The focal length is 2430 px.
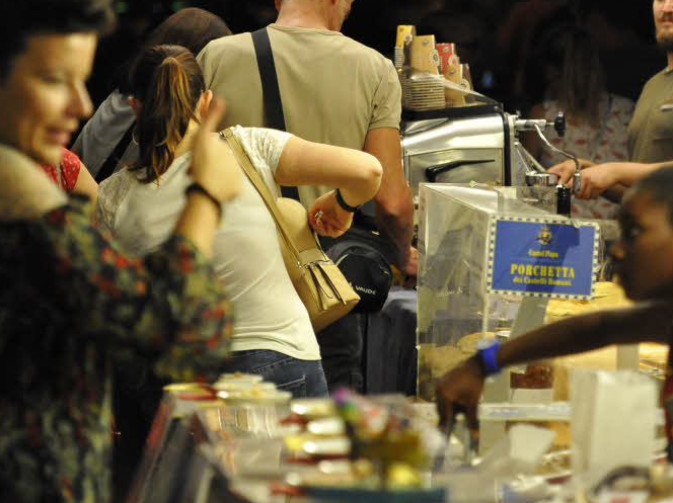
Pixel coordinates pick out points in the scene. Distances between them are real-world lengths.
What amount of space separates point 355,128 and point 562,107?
10.8 ft

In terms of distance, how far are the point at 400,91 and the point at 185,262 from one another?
5765mm

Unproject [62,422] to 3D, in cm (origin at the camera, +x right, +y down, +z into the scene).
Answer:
(-39, 25, 350)

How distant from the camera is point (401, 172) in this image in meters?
9.09

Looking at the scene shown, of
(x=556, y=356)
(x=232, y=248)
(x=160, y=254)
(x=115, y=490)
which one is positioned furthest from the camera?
(x=115, y=490)

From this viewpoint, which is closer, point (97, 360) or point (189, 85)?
point (97, 360)

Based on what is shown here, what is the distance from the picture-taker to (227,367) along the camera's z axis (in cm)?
679

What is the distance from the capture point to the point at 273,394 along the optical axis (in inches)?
198

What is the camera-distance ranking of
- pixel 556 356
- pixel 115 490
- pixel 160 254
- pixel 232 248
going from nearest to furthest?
pixel 160 254
pixel 556 356
pixel 232 248
pixel 115 490

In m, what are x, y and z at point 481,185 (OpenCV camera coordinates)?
(0.47, -0.21, 7.79)

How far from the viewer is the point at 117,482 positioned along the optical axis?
28.2ft

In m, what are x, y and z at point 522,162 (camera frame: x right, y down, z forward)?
(0.78, -0.37, 10.16)

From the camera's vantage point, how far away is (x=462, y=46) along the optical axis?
49.3ft

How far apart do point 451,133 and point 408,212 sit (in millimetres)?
986

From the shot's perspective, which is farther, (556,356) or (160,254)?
(556,356)

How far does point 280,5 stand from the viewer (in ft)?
30.4

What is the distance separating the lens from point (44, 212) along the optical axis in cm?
329

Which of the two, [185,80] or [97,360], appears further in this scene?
[185,80]

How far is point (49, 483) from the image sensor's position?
349 cm

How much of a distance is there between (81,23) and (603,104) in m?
8.76

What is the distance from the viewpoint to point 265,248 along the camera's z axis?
659cm

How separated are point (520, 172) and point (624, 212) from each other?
590 cm

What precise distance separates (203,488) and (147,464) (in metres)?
1.06
